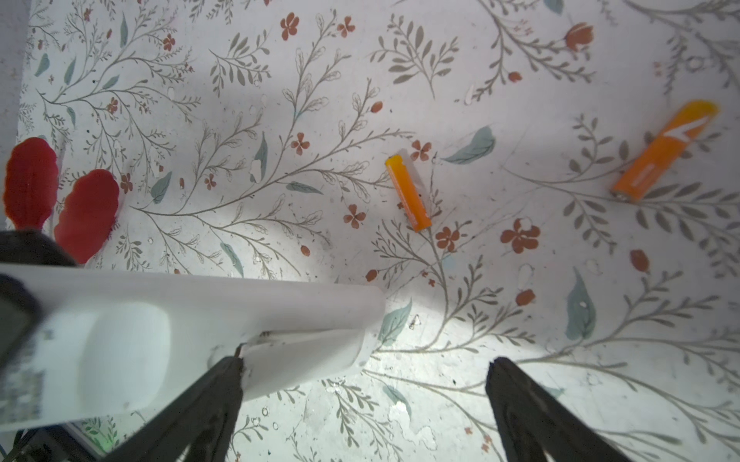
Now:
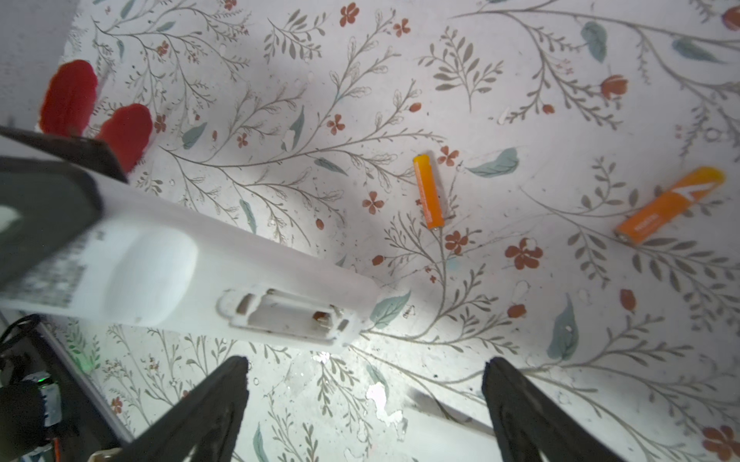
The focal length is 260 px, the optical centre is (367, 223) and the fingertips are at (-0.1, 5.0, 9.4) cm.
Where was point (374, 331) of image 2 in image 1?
[383, 349]
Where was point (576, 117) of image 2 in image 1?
[545, 78]
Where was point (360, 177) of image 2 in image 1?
[336, 193]
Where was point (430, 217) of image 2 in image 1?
[415, 220]
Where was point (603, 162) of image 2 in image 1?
[584, 120]
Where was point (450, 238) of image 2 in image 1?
[440, 236]
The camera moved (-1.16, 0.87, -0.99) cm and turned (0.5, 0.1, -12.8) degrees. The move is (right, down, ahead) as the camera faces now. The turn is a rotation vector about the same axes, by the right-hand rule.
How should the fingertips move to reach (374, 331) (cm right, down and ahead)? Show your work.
Match in image 1: (383, 349)
Lens distortion: small
Without the rotation = (383, 349) rotated by (-0.5, -0.1, 12.8) degrees = (354, 352)
Disparity in y = 352 - 331 = 21 px
Pixels from centre = 352 - 223 = 129 px
Depth = (focal length * move down - pixels from centre * move ahead) / disparity = (260 * 0.87 - 129 * (-0.99)) / 21 = (226.2 - (-127.71)) / 21 = 353.91 / 21 = 16.9 cm
Right of the camera: about 0.5 cm
Down from the camera: about 6.6 cm
Offset = (right, down, depth) - fingertips = (0.5, 6.6, 16.9) - (-0.1, 5.0, 9.4) = (0.6, 1.6, 7.5) cm
Between the fingers? no
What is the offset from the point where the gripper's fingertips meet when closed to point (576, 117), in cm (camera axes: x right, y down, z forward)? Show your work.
Match in image 1: (545, 78)
Lens distortion: small
Without the rotation = (545, 78) rotated by (-0.5, -0.1, 12.8) degrees = (571, 124)
Disparity in y = 124 - 117 = 7 px, too small to triangulate
Depth: about 14.0 cm
Right of the camera: about 11.3 cm
Down from the camera: about -5.4 cm
Offset = (right, down, depth) - fingertips = (11.3, -5.4, 14.0) - (-0.1, 5.0, 9.4) = (11.4, -10.4, 4.6) cm
Between the fingers? no
